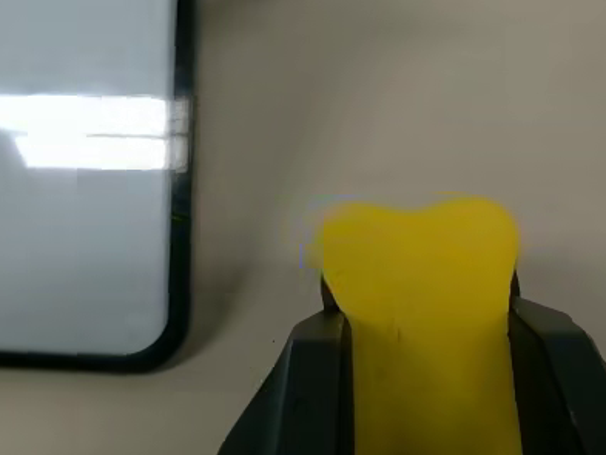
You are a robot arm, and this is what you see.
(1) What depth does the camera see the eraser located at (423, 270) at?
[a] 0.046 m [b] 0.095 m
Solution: [b] 0.095 m
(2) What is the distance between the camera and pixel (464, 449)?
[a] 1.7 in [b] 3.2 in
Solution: [b] 3.2 in
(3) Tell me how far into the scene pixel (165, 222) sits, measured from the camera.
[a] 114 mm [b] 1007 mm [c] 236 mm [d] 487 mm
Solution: [a] 114 mm
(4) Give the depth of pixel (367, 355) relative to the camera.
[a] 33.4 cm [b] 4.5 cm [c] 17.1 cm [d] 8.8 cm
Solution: [d] 8.8 cm
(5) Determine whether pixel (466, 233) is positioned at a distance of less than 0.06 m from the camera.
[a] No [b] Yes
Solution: [a] No
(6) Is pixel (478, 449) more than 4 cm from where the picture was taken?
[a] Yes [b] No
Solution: [a] Yes
